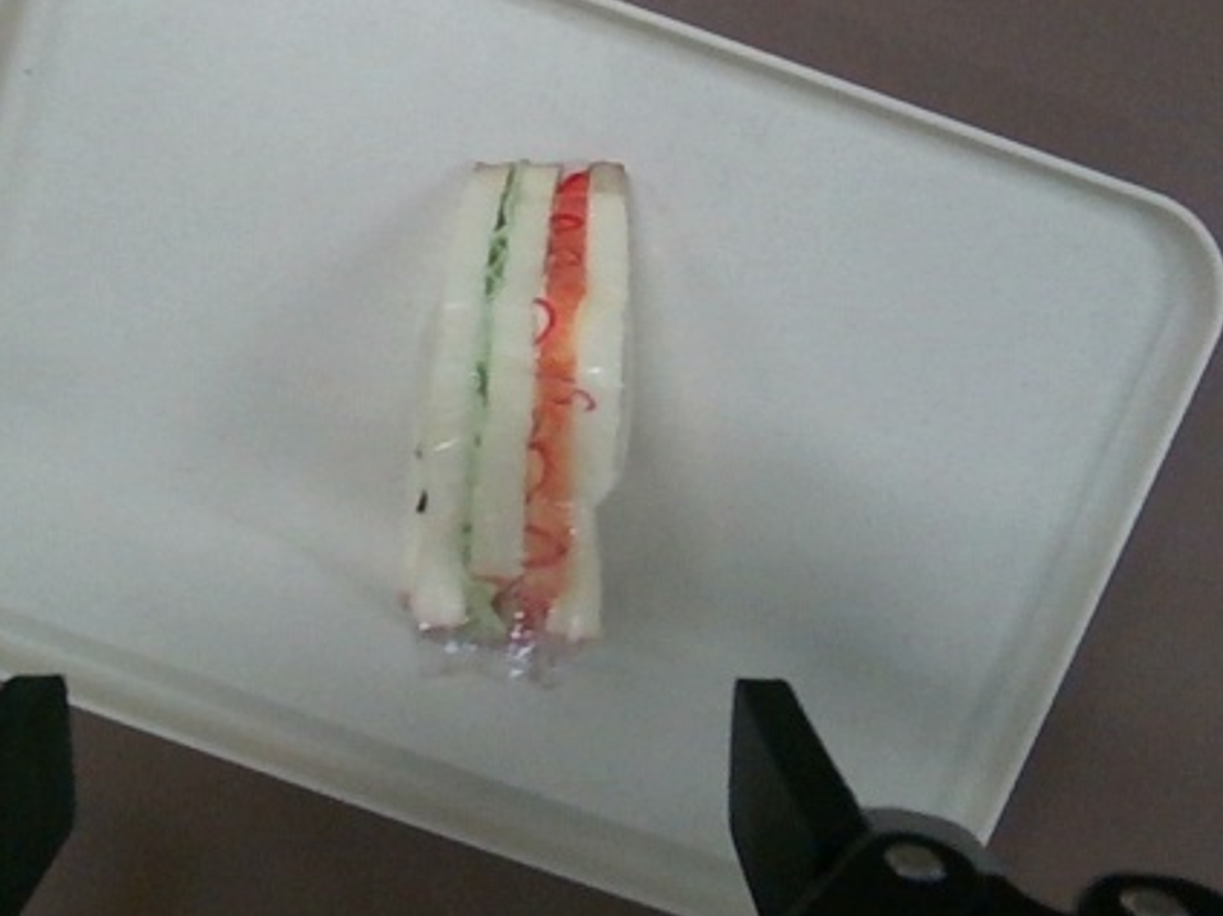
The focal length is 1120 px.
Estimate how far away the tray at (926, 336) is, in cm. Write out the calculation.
True size ≈ 26.8 cm
Opposite edges: (374, 806), (653, 16)
Size in pixels = √((653 − 374)² + (806 − 16)²) = 838 px
Depth = focal length × true size ÷ size in pixels = 1120 × 26.8 ÷ 838 = 35.8 cm
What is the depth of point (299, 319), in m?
0.351
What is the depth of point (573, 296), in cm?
31.4
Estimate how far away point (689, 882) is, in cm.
37.0
